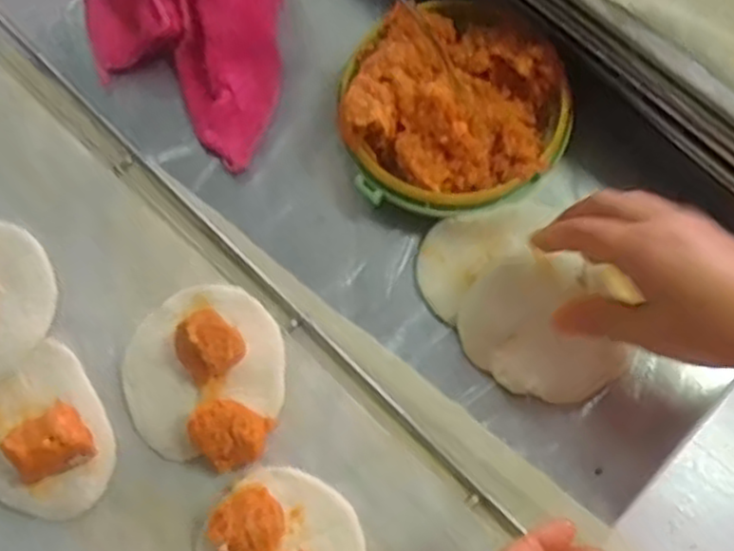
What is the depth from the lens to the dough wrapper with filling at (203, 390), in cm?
42.0
